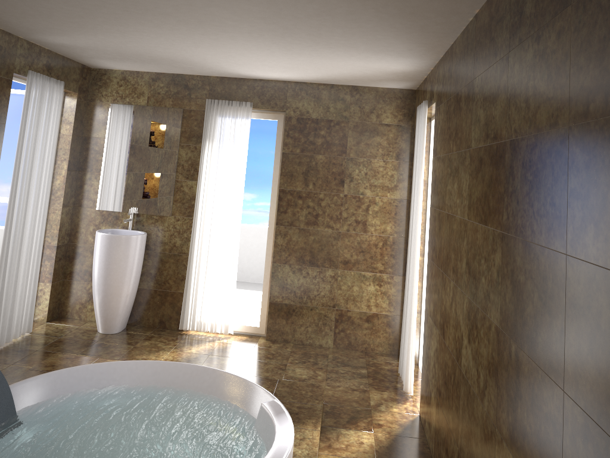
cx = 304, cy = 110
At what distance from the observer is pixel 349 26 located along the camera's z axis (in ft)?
10.3

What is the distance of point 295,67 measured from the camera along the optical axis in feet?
14.8

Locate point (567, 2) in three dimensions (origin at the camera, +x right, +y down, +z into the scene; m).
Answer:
(0.78, -0.32, 1.54)

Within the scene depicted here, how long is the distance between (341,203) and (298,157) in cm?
61

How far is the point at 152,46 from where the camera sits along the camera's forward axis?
412 cm

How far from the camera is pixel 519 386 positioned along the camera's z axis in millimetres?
1703

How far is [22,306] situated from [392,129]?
3638mm

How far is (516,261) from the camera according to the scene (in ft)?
5.99

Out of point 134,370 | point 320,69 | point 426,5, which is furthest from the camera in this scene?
point 320,69

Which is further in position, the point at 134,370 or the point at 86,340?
the point at 86,340

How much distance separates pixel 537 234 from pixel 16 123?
493 cm

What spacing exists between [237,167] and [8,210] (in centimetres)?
197

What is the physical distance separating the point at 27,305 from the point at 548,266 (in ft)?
14.6

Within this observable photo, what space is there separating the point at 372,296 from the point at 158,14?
10.7ft

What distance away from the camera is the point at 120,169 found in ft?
17.0

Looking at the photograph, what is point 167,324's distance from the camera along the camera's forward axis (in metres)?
4.97

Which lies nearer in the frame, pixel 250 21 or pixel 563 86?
pixel 563 86

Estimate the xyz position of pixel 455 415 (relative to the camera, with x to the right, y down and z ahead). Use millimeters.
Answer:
(744, 1510, 2547)

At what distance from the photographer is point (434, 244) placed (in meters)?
3.46

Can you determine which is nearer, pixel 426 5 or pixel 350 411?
pixel 426 5

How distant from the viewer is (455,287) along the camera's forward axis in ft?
9.02

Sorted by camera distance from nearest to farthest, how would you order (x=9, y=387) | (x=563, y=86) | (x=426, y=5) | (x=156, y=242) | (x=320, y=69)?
(x=563, y=86)
(x=426, y=5)
(x=9, y=387)
(x=320, y=69)
(x=156, y=242)

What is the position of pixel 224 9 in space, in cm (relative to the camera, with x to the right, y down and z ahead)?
(-47, -59, 300)
